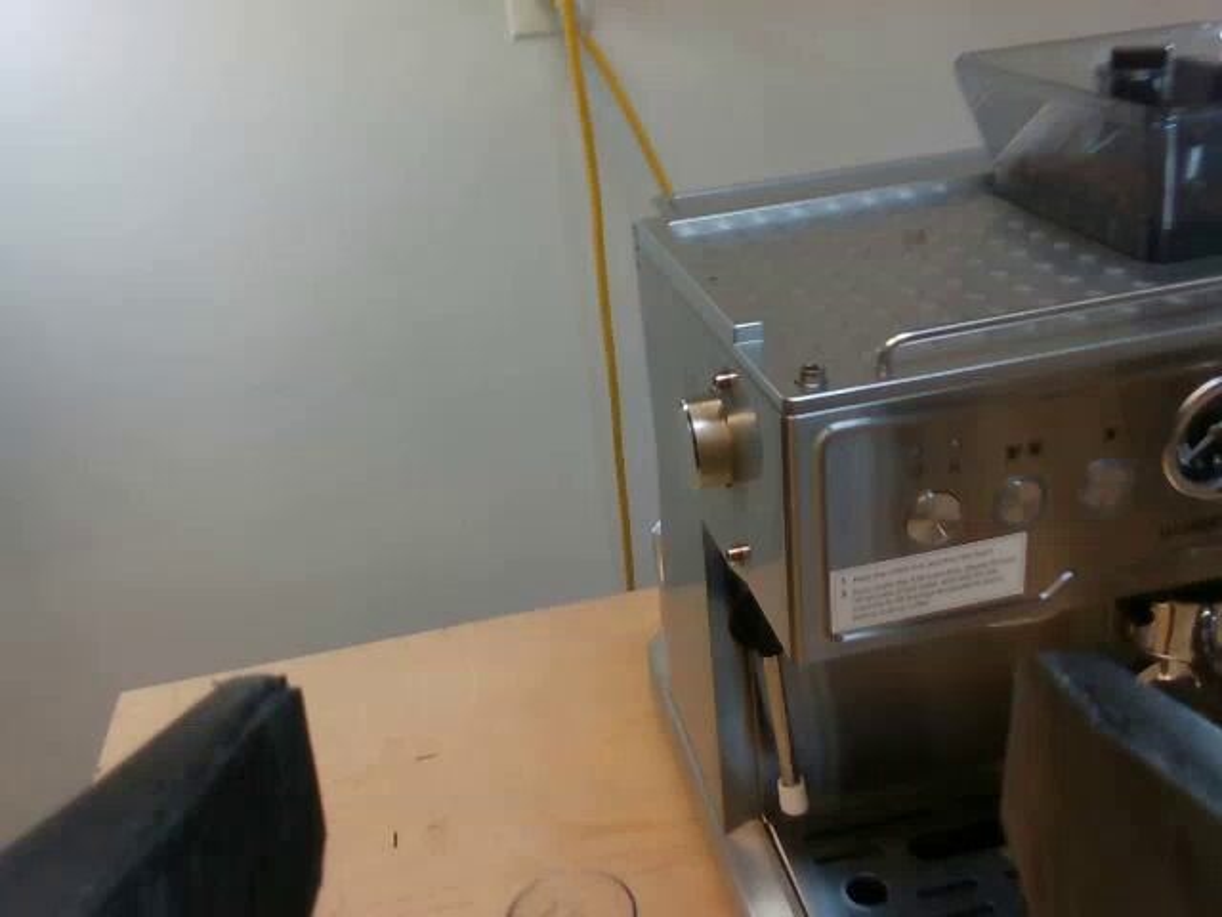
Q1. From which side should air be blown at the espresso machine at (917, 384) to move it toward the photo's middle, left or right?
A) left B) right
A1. B

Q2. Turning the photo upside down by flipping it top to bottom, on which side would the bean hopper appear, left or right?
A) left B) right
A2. B

